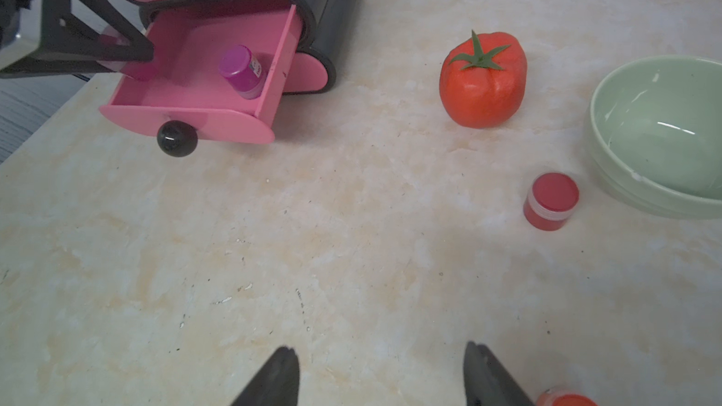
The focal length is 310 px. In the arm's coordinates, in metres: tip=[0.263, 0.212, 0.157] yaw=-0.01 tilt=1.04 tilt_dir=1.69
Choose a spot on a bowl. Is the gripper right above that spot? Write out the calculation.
Bowl: pixel (699, 142)
Where the gripper would land: (428, 368)
Error right in the picture ≈ 0.213 m
Error up in the picture ≈ 0.136 m
Picture right, in the arm's axes = (cos(yaw), sin(yaw)) = (cos(-0.01), sin(-0.01)) = (1.000, -0.010)
Picture up, in the arm's axes = (-sin(yaw), cos(yaw)) = (0.010, 1.000)
Move = error right × picture right + error up × picture up = 0.213 × (1.000, -0.010) + 0.136 × (0.010, 1.000) = (0.214, 0.134) m
Target = tip + move = (0.263, 0.212) + (0.214, 0.134) = (0.477, 0.346) m
Length of the move = √(0.214² + 0.134²) = 0.252 m
Lined up (within 0.02 m)? 0.252 ≥ 0.02, so no
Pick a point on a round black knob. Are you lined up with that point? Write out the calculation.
Round black knob: pixel (177, 134)
Where the gripper would land: (428, 368)
Error right in the picture ≈ -0.196 m
Error up in the picture ≈ 0.158 m
Picture right, in the arm's axes = (cos(yaw), sin(yaw)) = (cos(-0.01), sin(-0.01)) = (1.000, -0.010)
Picture up, in the arm's axes = (-sin(yaw), cos(yaw)) = (0.010, 1.000)
Move = error right × picture right + error up × picture up = -0.196 × (1.000, -0.010) + 0.158 × (0.010, 1.000) = (-0.194, 0.160) m
Target = tip + move = (0.263, 0.212) + (-0.194, 0.160) = (0.069, 0.372) m
Length of the move = √((-0.194)² + 0.160²) = 0.251 m
Lined up (within 0.02 m)? 0.251 ≥ 0.02, so no
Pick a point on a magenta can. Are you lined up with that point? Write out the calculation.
Magenta can: pixel (242, 71)
Where the gripper would land: (428, 368)
Error right in the picture ≈ -0.136 m
Error up in the picture ≈ 0.202 m
Picture right, in the arm's axes = (cos(yaw), sin(yaw)) = (cos(-0.01), sin(-0.01)) = (1.000, -0.010)
Picture up, in the arm's axes = (-sin(yaw), cos(yaw)) = (0.010, 1.000)
Move = error right × picture right + error up × picture up = -0.136 × (1.000, -0.010) + 0.202 × (0.010, 1.000) = (-0.134, 0.203) m
Target = tip + move = (0.263, 0.212) + (-0.134, 0.203) = (0.129, 0.415) m
Length of the move = √((-0.134)² + 0.203²) = 0.243 m
Lined up (within 0.02 m)? 0.243 ≥ 0.02, so no
